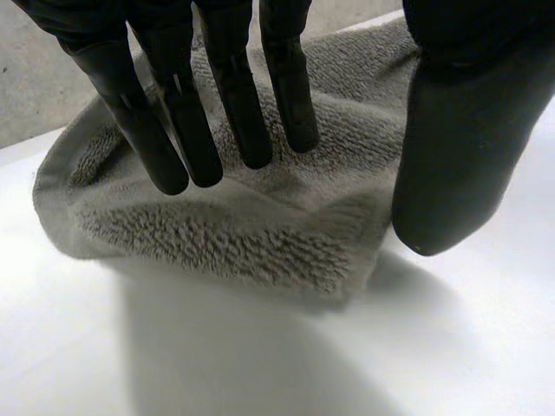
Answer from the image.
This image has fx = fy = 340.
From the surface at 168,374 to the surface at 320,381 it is four inches.
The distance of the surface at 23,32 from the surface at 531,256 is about twenty-six inches.
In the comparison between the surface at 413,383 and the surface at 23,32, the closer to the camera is the surface at 413,383.
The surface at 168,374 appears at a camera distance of nine inches.
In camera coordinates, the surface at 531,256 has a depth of nine inches.
